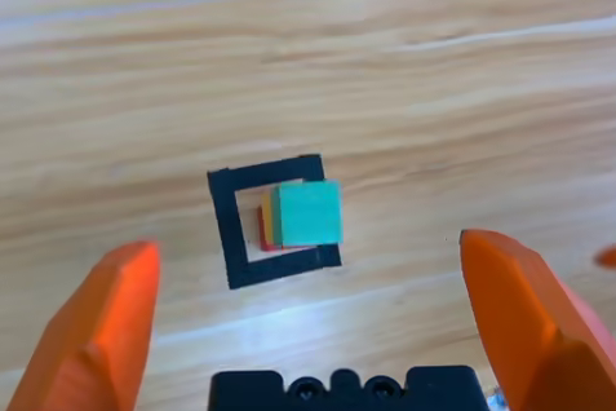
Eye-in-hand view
### To grasp the green cube, what opening width is needed?
Options: 47 mm | 24 mm
47 mm

### From the camera, how far is the square?
Options: 439 mm | 228 mm
439 mm

### Give the depth of the green cube relative to the camera.
Options: 870 mm | 557 mm | 357 mm
357 mm

